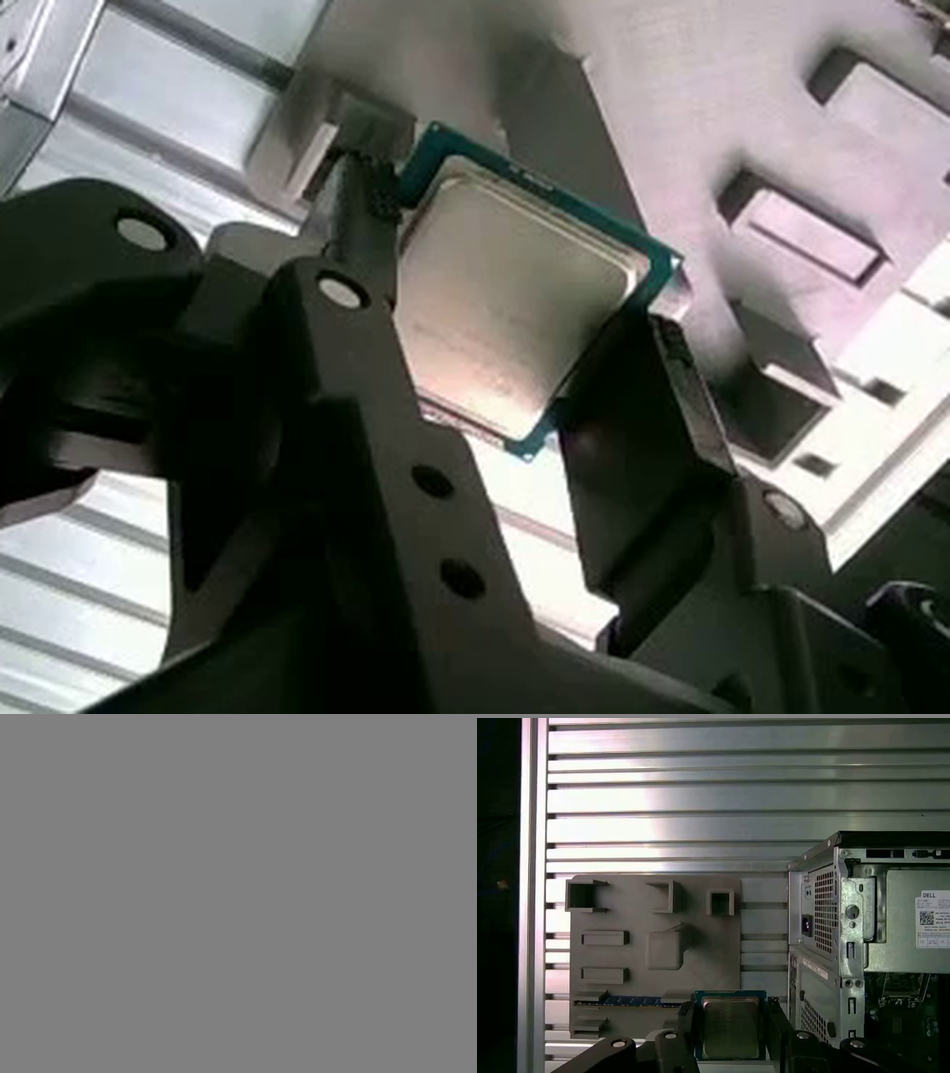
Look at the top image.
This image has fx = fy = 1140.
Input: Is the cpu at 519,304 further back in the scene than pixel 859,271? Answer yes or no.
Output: No.
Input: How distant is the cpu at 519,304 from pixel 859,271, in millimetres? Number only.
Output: 273
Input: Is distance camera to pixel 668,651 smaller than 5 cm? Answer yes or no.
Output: No.
